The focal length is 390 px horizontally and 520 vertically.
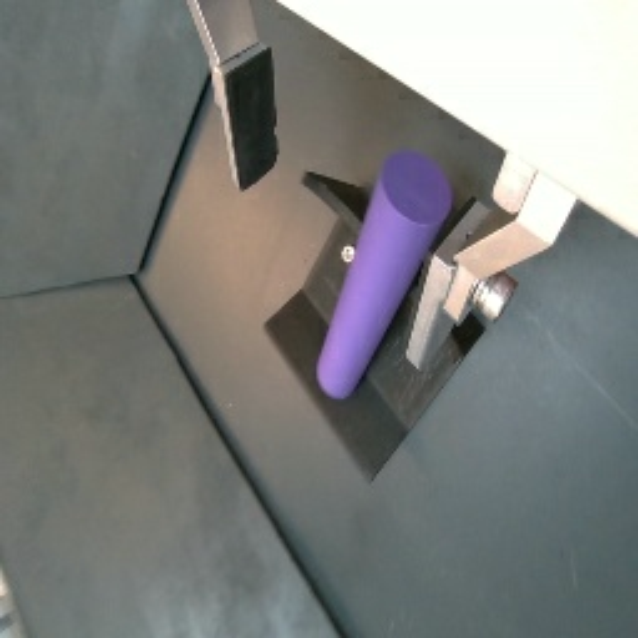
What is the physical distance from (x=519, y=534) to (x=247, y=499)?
0.23 metres

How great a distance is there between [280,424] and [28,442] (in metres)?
0.25

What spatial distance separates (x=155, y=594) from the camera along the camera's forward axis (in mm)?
339

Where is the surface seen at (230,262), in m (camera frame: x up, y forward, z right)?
(0.040, 0.368, -0.077)

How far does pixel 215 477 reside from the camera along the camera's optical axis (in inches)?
14.63

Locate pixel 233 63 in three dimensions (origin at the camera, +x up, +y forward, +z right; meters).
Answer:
(0.068, 0.137, -0.028)

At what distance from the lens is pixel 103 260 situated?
0.42 metres

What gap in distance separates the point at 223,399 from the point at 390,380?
18.1 cm

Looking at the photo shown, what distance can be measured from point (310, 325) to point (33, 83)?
29.9 centimetres

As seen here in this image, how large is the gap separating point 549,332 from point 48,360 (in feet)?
1.51

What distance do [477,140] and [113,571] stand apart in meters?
0.39

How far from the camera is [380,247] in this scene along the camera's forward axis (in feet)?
0.58

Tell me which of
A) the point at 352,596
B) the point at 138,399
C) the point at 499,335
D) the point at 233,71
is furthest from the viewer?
the point at 138,399

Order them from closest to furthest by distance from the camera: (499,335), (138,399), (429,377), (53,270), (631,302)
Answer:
1. (631,302)
2. (499,335)
3. (429,377)
4. (138,399)
5. (53,270)

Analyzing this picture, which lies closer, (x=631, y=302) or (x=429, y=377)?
(x=631, y=302)

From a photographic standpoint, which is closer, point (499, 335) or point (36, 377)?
point (499, 335)

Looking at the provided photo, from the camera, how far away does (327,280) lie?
1.007 ft

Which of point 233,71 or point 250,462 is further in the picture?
point 250,462

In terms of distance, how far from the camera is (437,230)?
168mm

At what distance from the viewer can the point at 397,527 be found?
0.994ft

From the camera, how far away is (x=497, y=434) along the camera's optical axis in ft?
0.85

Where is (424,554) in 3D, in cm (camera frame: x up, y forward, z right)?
(-13.4, 29.3, 8.6)

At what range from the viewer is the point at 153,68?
34.6cm
